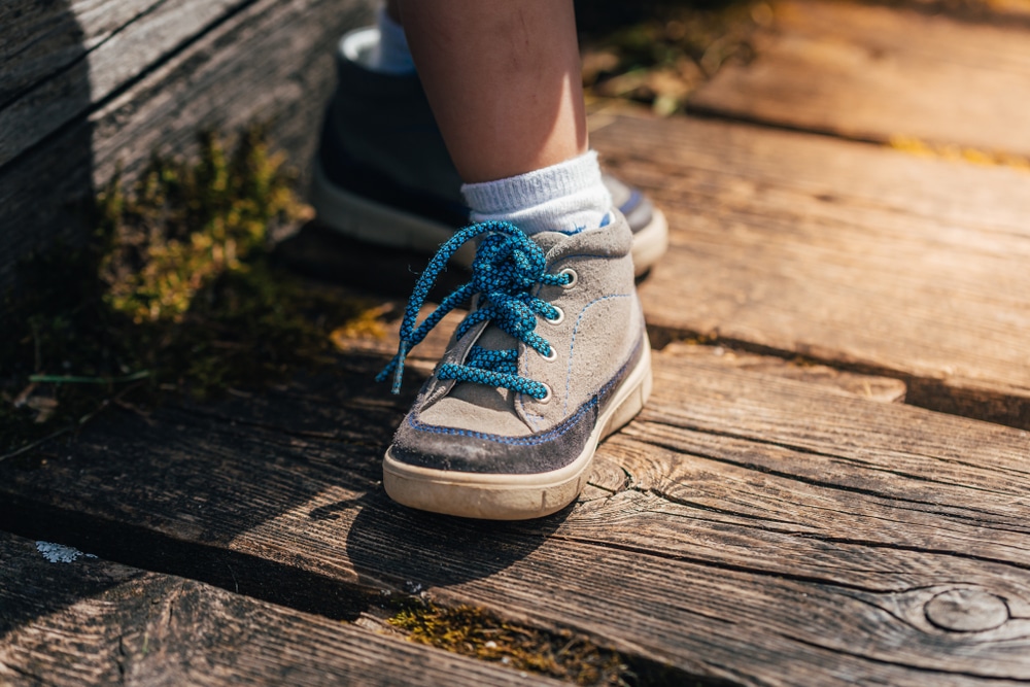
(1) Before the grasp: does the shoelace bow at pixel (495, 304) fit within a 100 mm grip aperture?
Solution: Yes.
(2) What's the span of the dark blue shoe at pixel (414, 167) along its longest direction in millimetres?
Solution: I'd put the dark blue shoe at pixel (414, 167) at 165 mm.
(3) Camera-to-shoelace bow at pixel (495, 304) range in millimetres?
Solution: Maybe 480 mm.
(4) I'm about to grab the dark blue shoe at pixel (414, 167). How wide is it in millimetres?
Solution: Looks like 75 mm.
